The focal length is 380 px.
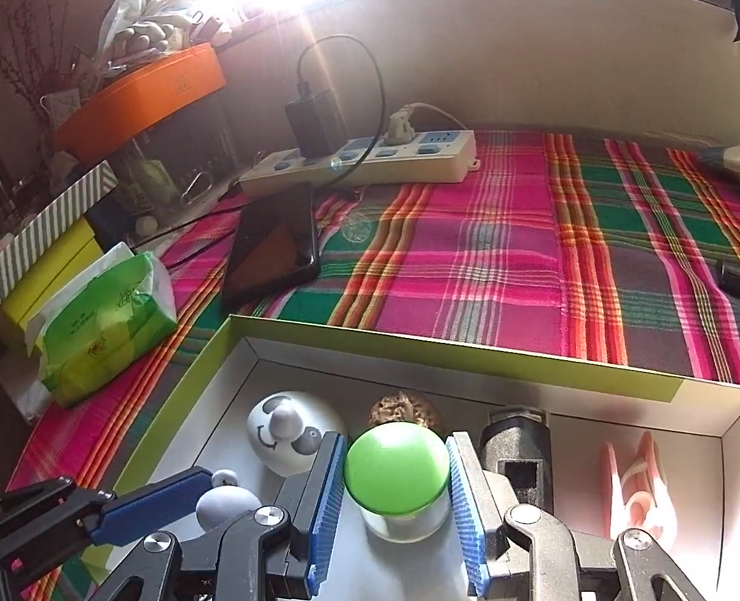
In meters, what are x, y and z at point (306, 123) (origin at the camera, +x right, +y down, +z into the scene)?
(-0.066, -0.181, 0.353)

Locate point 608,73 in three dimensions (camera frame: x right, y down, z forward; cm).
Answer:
(25.8, -26.8, 30.7)

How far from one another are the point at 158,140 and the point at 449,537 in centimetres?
52.2

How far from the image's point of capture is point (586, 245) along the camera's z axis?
0.209m

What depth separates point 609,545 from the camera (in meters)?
0.058

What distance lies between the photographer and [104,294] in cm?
24.2

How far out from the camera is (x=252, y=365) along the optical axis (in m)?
0.201

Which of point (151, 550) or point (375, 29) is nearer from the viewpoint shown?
point (151, 550)

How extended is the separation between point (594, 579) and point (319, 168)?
37.3 cm

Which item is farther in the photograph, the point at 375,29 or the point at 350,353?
the point at 375,29

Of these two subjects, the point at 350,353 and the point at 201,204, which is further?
the point at 201,204

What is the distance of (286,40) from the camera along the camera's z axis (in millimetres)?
418

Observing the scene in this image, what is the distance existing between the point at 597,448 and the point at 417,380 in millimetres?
81

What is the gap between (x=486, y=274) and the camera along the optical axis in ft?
0.692

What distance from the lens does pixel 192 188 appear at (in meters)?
0.480

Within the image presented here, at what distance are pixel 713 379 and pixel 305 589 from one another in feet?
0.617

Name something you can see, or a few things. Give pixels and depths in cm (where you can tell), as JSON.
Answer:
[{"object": "brown walnut-like ball", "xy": [401, 410], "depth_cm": 13.5}, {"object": "pink clip", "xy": [638, 490], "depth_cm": 9.1}, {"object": "green-capped clear cup", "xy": [398, 468]}, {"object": "black block", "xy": [518, 459], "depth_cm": 10.6}]

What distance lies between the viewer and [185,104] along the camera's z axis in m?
0.403
